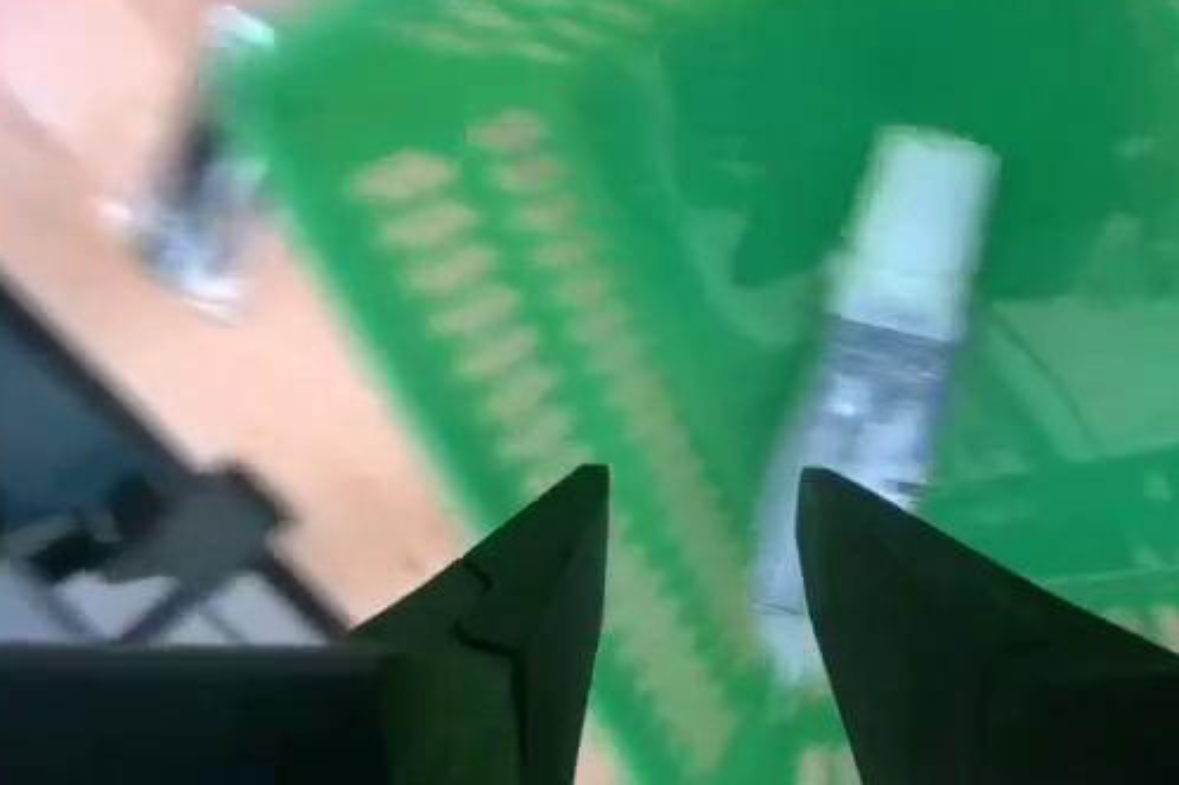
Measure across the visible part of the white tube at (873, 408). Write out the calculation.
Actual size ≈ 2.1 cm
Endpoints: (806, 386), (936, 429)
Apparent size = √((936 − 806)² + (429 − 386)²) = 137 px
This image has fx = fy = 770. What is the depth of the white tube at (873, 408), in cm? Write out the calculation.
Depth = focal length × actual size / apparent size = 770 × 2.1 / 137 = 11.8 cm
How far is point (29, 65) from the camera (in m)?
0.175
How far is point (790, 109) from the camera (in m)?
0.122
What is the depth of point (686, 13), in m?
0.117
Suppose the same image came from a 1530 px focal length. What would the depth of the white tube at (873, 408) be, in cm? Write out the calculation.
Depth = focal length × actual size / apparent size = 1530 × 2.1 / 137 = 23.5 cm
